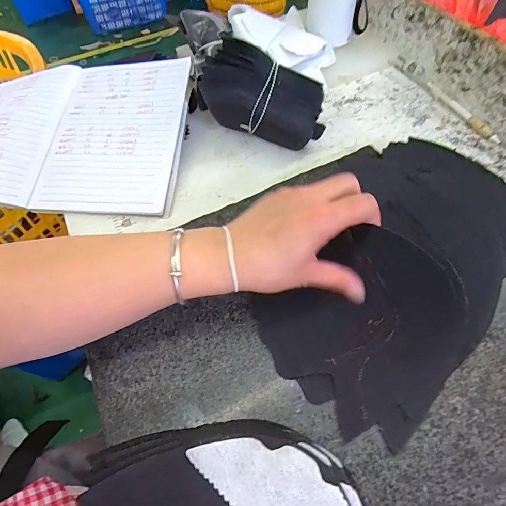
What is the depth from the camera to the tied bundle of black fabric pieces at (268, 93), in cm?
43.7
